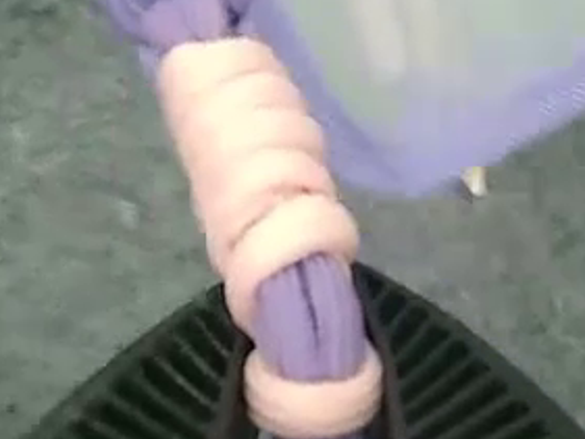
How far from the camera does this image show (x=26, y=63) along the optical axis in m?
0.264

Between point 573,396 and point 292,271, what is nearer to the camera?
point 292,271

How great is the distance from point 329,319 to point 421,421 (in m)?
0.015

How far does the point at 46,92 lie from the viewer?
26.7cm

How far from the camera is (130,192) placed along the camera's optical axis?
0.277 meters

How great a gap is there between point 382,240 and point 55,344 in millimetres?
100

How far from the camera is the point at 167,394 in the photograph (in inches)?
4.09

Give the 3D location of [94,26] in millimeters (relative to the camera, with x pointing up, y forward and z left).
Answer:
(54, 266, 55)

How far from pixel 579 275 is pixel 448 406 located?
22.6 centimetres

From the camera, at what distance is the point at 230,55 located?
0.384 ft

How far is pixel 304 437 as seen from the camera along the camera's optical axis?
10.4cm

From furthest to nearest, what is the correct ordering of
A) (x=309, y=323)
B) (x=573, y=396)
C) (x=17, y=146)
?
(x=573, y=396)
(x=17, y=146)
(x=309, y=323)

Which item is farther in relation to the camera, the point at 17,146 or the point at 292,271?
the point at 17,146

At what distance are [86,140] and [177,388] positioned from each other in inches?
7.05

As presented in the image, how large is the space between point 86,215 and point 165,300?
34mm

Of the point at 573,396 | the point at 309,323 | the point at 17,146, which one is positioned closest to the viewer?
the point at 309,323

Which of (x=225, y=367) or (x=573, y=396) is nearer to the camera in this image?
(x=225, y=367)

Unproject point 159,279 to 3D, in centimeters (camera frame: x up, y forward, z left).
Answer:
(-1.7, 28.3, 3.8)

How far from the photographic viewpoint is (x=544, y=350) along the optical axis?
313mm

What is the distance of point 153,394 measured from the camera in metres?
0.101

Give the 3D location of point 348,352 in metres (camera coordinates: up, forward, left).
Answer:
(-0.015, 0.105, -0.006)

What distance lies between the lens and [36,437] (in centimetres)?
9.6

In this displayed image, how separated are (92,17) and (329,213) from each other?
0.177 m
